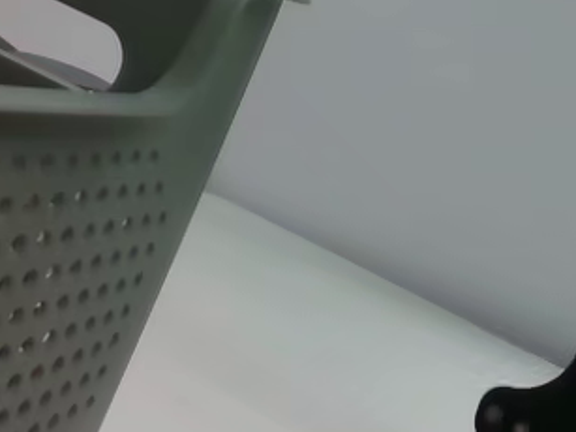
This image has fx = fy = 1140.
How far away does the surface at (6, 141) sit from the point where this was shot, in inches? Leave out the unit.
9.7

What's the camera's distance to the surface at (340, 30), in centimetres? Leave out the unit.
87.3

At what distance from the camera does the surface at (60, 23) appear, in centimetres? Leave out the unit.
72.5

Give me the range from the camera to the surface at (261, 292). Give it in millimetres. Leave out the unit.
717

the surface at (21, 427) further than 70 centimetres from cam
No.

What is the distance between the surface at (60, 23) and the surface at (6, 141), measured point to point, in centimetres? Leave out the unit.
49.7

